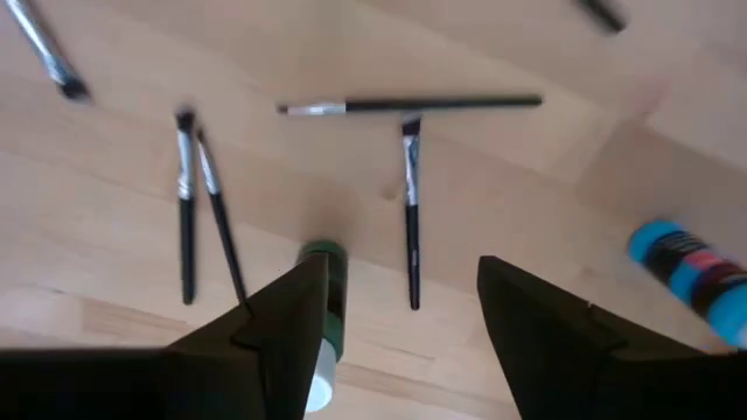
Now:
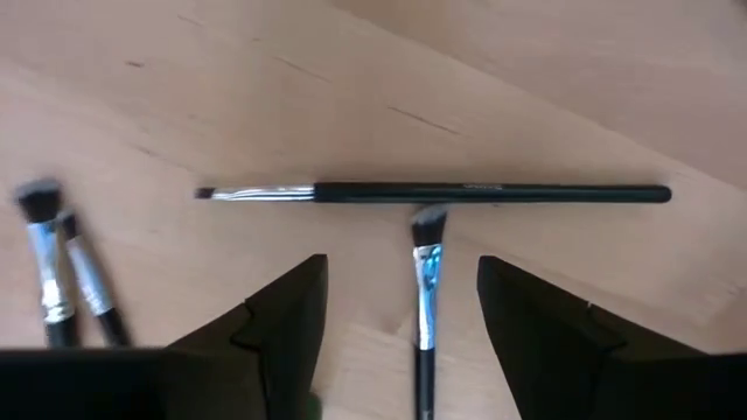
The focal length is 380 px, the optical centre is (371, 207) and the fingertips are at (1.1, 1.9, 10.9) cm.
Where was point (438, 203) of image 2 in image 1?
[415, 111]
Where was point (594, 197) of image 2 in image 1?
[500, 104]
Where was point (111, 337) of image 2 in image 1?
[217, 214]
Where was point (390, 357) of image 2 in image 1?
[390, 216]
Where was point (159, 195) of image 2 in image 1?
[254, 112]
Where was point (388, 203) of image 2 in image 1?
[387, 112]
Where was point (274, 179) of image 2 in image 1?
[322, 100]
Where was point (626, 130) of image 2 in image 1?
[513, 63]
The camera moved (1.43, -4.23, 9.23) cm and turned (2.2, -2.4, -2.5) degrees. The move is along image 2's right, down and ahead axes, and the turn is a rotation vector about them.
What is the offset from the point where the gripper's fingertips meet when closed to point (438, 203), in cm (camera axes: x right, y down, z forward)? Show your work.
In image 1: (415, 111)
Lens distortion: small
With the camera's turn undone = (415, 111) rotated by (-2.2, 2.4, 2.5) degrees = (435, 128)
Shift in y = 128 - 203 = -75 px
Pixels from centre = 128 - 207 = -79 px
Depth = (focal length · move down - pixels from centre · move ahead) / shift = (380 · (-4.23) - (-79) · 9.23) / (-75) = (-1607.4 - (-729.17)) / (-75) = -878.23 / (-75) = 11.7 cm
Right of the camera = (x - centre x) · depth / focal length = (438 - 371) · 11.7 / 380 = 2.1 cm
Down from the camera = (y - centre y) · depth / focal length = (203 - 207) · 11.7 / 380 = -0.1 cm
Offset = (right, down, depth) - fingertips = (2.1, -0.1, 11.7) - (1.1, 1.9, 10.9) = (1.0, -2.0, 0.8) cm
Would closing now pinch that exact spot? maybe
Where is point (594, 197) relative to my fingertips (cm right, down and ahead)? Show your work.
In image 1: (500, 104)
Lens distortion: small
With the camera's turn undone = (500, 104) rotated by (-2.2, 2.4, 2.5) degrees = (521, 124)
Shift in x = 521 - 594 = -73 px
Pixels from centre = 521 - 371 = 150 px
Depth = (focal length · move right - pixels from centre · move ahead) / shift = (380 · 1.43 - 150 · 9.23) / (-73) = (543.4 - 1384.5) / (-73) = -841.1 / (-73) = 11.5 cm
Right of the camera = (x - centre x) · depth / focal length = (594 - 371) · 11.5 / 380 = 6.7 cm
Down from the camera = (y - centre y) · depth / focal length = (197 - 207) · 11.5 / 380 = -0.3 cm
Offset = (right, down, depth) - fingertips = (6.7, -0.3, 11.5) - (1.1, 1.9, 10.9) = (5.6, -2.2, 0.6) cm
Would closing now pinch that exact spot? no
